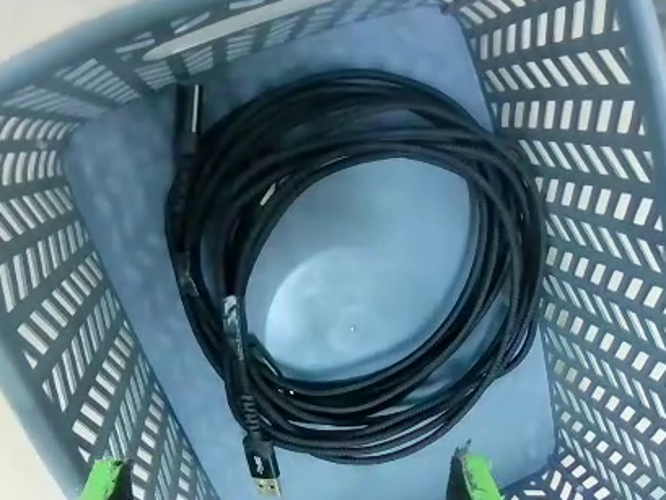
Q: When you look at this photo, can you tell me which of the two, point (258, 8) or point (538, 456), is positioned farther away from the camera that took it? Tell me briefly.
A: Point (538, 456), I'd say.
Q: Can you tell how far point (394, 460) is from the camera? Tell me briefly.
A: Looks like 31.3cm.
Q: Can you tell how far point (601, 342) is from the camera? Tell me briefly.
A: Depth: 25.2cm.
